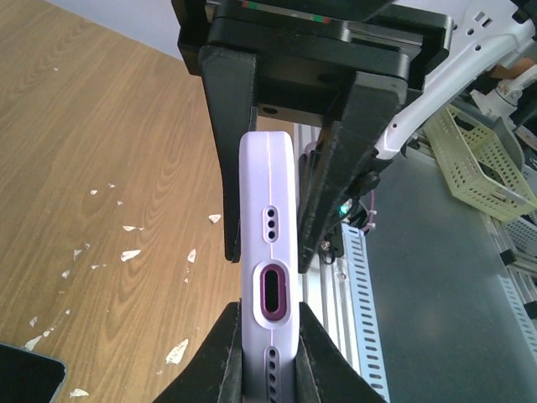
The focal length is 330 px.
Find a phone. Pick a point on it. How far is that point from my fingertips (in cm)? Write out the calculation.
Where the fingertips would meet: at (269, 323), depth ≈ 9.5 cm
Phone: at (269, 241), depth ≈ 7.0 cm
Forward = object depth − fingertip depth = 7.0 − 9.5 = -2.5 cm
Right of the fingertips ≈ 0.0 cm
Down from the fingertips ≈ -2.7 cm
Total distance = √(forward² + right² + down²) = √((-2.5)² + 0.0² + (-2.7)²) = 3.7 cm
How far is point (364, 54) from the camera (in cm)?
11.1
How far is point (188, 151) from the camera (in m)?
0.491
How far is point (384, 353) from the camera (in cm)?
43.3
